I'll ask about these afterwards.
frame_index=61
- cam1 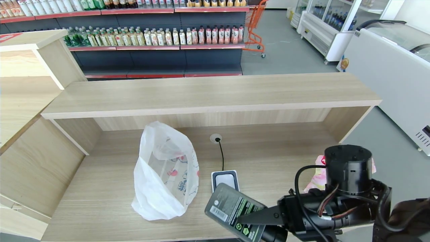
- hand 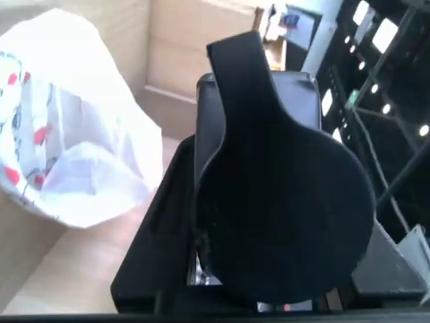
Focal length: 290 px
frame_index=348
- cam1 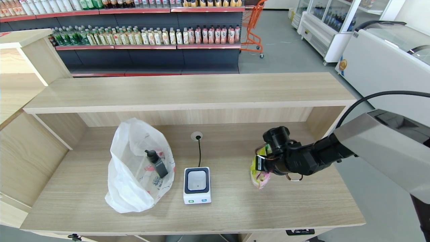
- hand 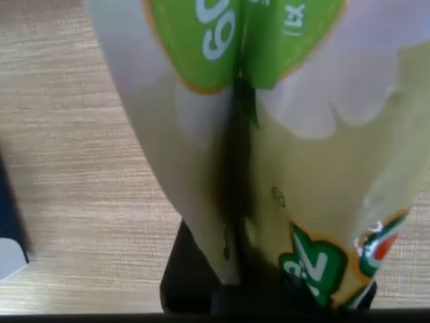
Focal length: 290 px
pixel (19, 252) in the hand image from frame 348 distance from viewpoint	21.6 centimeters
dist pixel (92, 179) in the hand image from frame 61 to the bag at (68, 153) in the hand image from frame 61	6.1 centimeters
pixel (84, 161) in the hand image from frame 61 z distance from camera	52.4 centimeters
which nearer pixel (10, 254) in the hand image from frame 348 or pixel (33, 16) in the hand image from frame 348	pixel (33, 16) in the hand image from frame 348
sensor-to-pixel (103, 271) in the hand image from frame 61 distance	52.1 centimeters
